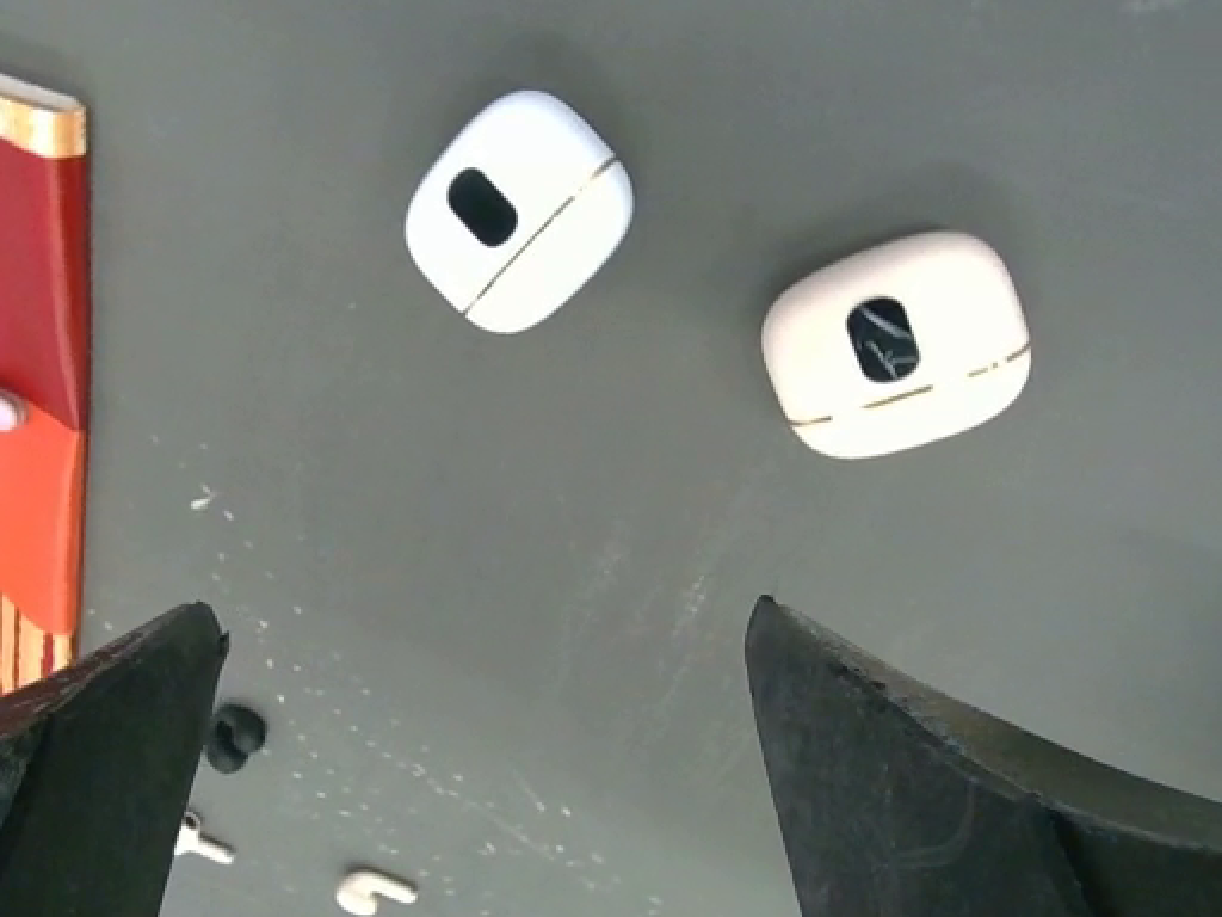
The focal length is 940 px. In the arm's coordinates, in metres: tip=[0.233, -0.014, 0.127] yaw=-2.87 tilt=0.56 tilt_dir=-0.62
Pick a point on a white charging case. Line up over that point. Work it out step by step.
White charging case: pixel (519, 213)
Where the gripper would land: (651, 394)
Offset right in the picture: about -0.028 m
Offset up in the picture: about 0.048 m
Picture right, in the arm's axes = (cos(yaw), sin(yaw)) = (cos(-2.87), sin(-2.87)) = (-0.963, -0.268)
Picture up, in the arm's axes = (-sin(yaw), cos(yaw)) = (0.268, -0.963)
Move = offset right * picture right + offset up * picture up = -0.028 * (-0.963, -0.268) + 0.048 * (0.268, -0.963) = (0.040, -0.039) m
Target = tip + move = (0.233, -0.014) + (0.040, -0.039) = (0.273, -0.053) m
Length of the move = sqrt(0.040^2 + (-0.039)^2) = 0.056 m
Already lined up (within 0.02 m)? 0.056 >= 0.02, so no
